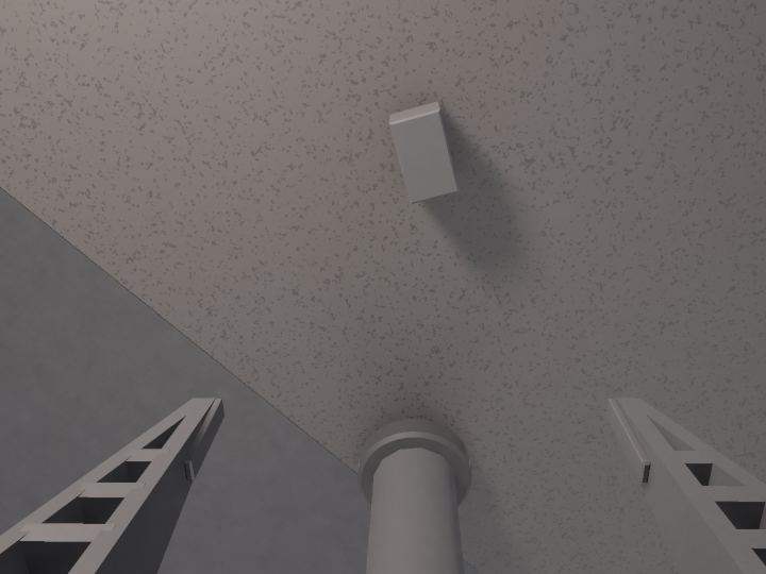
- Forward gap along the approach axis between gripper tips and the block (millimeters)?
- 280 mm
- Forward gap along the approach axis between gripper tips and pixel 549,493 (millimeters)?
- 322 mm
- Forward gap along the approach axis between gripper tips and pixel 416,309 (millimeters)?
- 319 mm
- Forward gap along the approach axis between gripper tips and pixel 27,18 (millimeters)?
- 316 mm
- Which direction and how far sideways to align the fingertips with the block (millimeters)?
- 8 mm to the right
